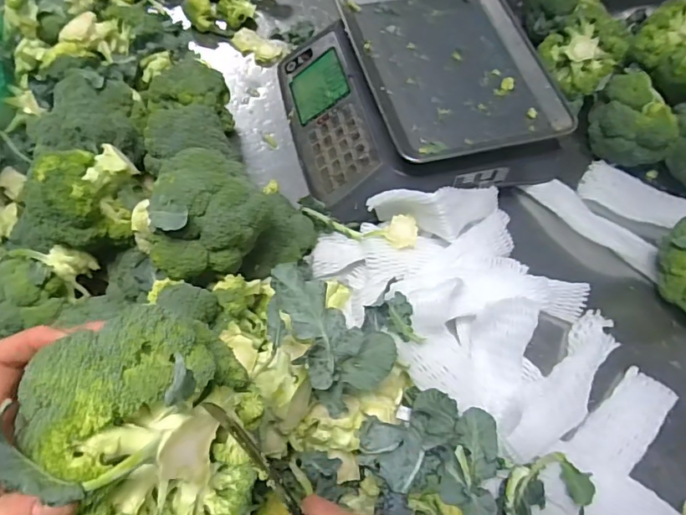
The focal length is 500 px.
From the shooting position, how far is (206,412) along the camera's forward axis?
10.92 inches

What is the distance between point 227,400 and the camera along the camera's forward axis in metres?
0.30

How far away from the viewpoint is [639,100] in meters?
0.64

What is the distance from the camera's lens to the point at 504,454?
1.669ft

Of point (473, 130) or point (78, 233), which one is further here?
point (473, 130)

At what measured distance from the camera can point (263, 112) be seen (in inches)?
30.80

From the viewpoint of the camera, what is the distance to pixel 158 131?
0.63m

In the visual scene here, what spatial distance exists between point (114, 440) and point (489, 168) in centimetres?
54.6

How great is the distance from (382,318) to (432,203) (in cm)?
14.6

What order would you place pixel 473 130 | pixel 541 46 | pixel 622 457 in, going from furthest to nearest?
pixel 541 46 > pixel 473 130 > pixel 622 457

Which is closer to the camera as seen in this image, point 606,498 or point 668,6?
point 606,498

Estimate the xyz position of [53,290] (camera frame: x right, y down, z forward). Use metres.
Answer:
(-0.302, 0.036, 0.527)

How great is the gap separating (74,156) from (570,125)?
1.871 feet

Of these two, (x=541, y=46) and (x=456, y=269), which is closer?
(x=456, y=269)

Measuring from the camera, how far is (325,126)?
70.7 cm

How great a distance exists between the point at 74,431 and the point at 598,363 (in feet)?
1.85

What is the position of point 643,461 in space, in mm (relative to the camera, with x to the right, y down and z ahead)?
(338, 230, 546)

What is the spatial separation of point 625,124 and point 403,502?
0.55m

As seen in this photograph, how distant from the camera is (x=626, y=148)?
0.69 m

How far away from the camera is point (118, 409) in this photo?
0.783ft

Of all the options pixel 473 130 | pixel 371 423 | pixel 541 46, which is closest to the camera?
pixel 371 423

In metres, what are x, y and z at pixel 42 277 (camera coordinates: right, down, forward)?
(-0.305, 0.021, 0.511)

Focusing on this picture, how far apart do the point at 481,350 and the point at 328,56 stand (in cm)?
46.1
